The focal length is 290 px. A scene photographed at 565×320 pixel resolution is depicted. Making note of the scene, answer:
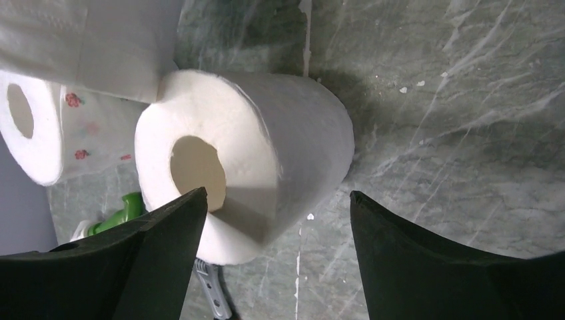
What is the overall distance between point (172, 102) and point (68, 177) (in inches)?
5.50

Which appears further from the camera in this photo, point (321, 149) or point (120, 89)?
point (321, 149)

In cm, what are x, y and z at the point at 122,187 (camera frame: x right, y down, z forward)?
(-21.8, 3.7, 37.9)

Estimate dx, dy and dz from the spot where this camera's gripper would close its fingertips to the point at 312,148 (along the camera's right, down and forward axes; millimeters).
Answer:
(18, -24, -3)

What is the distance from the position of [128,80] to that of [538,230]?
9.15 inches

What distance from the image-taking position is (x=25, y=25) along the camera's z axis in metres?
0.098

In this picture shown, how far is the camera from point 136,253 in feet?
0.268

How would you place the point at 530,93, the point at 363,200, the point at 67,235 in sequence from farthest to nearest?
1. the point at 67,235
2. the point at 530,93
3. the point at 363,200

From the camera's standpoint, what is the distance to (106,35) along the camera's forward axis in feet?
0.383

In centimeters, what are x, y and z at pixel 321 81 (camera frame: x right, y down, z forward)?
(2.5, -5.6, 21.1)

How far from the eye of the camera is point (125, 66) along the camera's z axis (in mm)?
127

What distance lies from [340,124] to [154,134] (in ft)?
0.370

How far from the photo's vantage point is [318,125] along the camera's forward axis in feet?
0.524

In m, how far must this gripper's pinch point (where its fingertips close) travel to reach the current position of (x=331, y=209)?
0.093

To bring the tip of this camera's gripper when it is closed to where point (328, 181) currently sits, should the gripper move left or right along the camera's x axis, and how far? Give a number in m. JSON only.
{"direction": "right", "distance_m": 0.030}

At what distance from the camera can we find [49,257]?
2.22 inches

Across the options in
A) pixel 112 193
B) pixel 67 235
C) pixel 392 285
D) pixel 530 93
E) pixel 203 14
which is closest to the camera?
pixel 392 285

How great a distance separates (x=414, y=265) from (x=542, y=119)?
0.142 m

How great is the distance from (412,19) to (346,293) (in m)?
0.210

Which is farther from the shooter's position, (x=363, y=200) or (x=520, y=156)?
(x=520, y=156)

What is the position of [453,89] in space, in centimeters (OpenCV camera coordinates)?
(9.9, -4.1, 17.1)

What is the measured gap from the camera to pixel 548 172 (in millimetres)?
157

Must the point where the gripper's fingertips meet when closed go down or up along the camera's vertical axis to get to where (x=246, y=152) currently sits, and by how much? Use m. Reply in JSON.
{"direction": "up", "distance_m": 0.021}

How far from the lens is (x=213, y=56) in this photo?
0.254 meters

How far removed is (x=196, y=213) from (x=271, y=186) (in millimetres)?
38

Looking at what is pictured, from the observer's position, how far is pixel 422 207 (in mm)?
195

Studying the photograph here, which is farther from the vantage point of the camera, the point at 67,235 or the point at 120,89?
the point at 67,235
